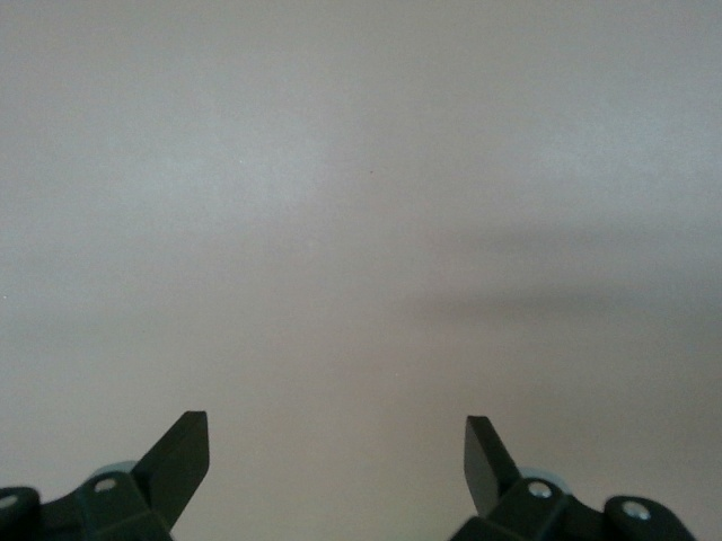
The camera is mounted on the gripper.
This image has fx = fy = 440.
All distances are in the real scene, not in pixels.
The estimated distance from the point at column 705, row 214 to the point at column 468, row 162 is 0.305 meters.
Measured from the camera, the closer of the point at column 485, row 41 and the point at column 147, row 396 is the point at column 485, row 41.
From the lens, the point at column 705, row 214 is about 0.545 meters away.
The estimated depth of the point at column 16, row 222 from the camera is 0.582 meters.
